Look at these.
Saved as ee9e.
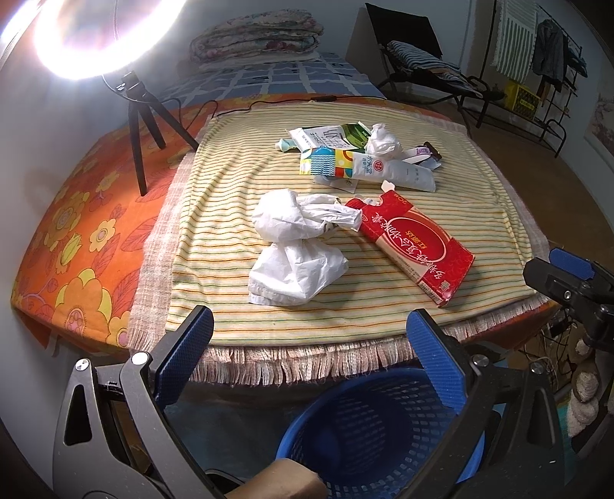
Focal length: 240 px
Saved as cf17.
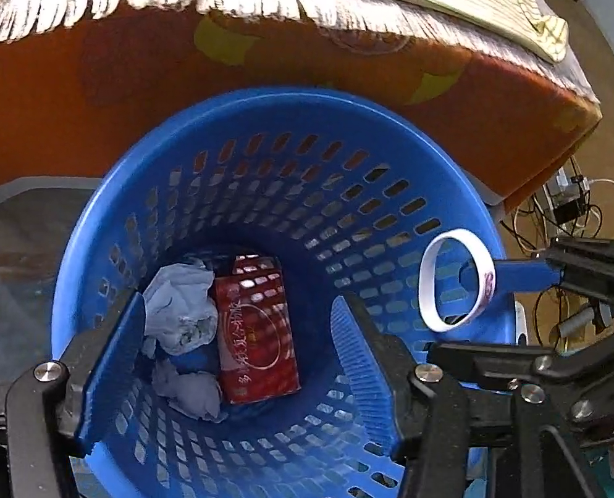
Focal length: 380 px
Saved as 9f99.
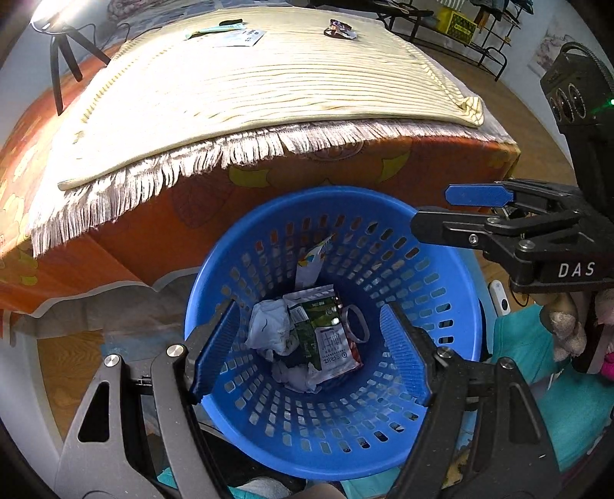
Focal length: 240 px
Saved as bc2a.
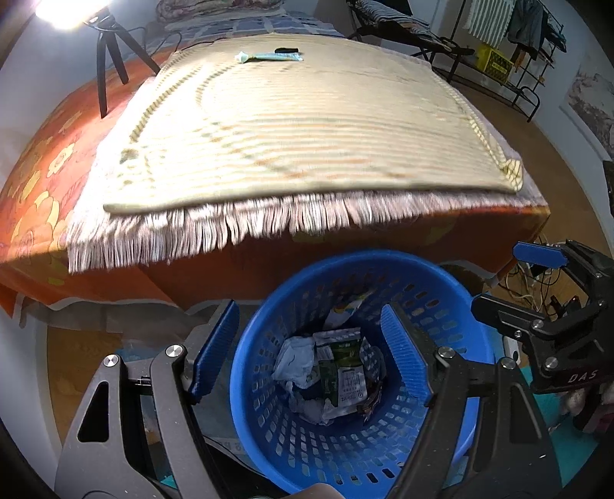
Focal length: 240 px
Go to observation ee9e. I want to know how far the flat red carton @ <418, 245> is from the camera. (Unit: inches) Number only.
9.1
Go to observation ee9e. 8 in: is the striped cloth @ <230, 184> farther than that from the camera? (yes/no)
yes
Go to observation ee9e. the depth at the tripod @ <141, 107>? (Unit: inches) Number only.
10.7
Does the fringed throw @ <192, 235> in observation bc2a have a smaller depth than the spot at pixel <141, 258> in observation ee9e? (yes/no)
yes
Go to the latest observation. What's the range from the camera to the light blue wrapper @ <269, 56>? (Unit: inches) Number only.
11.3
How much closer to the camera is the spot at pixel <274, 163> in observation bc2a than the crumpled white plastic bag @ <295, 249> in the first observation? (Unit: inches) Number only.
1.2
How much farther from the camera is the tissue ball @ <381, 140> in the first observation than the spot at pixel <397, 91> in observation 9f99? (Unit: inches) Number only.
2.5
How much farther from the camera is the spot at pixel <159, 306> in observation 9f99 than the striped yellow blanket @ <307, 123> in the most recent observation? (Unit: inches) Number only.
6.2
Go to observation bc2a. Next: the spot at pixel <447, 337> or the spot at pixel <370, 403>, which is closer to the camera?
spot at pixel <447, 337>
